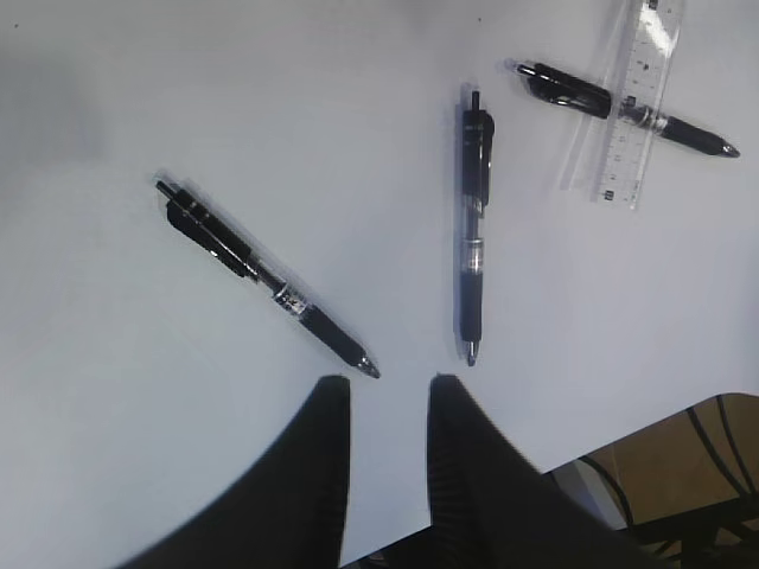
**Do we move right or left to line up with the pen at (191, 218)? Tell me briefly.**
Going by the photo, left.

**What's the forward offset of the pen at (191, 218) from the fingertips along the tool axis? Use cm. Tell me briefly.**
15.7 cm forward.

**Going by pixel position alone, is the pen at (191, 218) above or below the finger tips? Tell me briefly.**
In the photo, the pen at (191, 218) is above the finger tips.

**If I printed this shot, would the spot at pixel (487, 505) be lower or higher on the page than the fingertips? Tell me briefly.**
The spot at pixel (487, 505) is lower in the shot.

